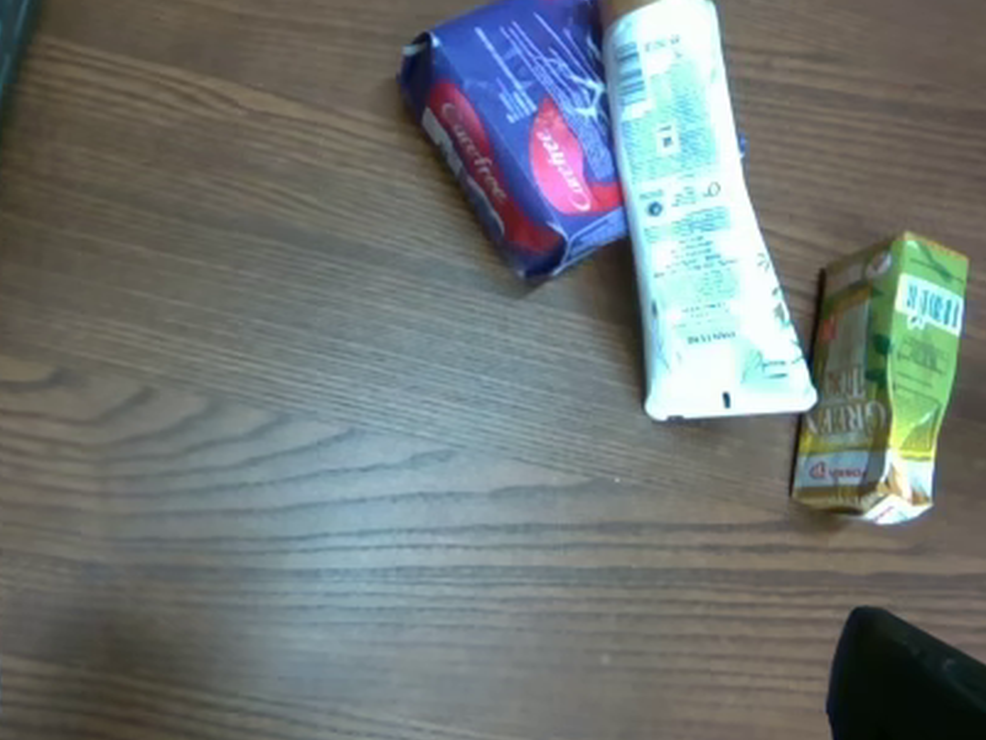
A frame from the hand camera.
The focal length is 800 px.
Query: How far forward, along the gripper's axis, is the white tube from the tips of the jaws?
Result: The white tube: 10.1 inches.
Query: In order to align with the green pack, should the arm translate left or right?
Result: Easy: right.
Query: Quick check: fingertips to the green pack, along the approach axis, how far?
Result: Around 10.9 inches to go.
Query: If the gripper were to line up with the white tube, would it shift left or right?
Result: Going by the photo, right.
